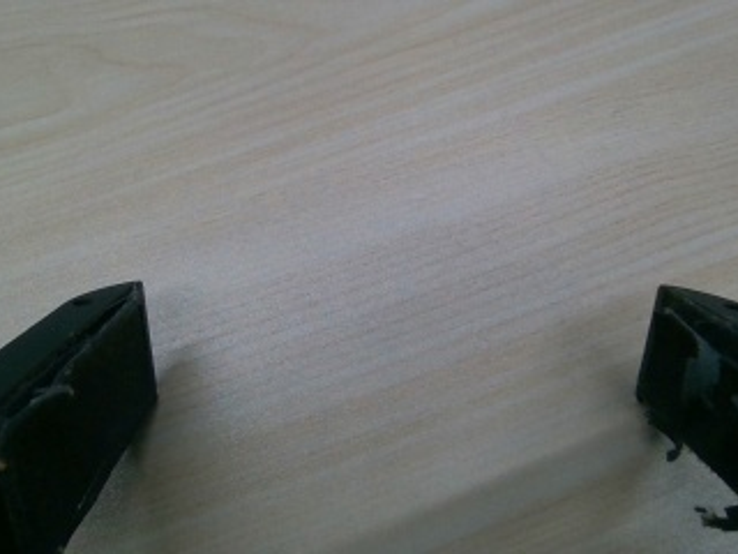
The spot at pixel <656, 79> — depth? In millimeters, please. 138 mm.
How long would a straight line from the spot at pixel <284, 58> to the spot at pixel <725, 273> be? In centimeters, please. 12.1 cm.
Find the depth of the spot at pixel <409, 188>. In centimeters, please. 12.1 cm.
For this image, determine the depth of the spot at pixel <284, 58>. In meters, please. 0.138 m.
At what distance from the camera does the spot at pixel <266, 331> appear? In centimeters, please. 10.4 cm.
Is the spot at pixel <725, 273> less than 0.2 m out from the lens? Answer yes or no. Yes.
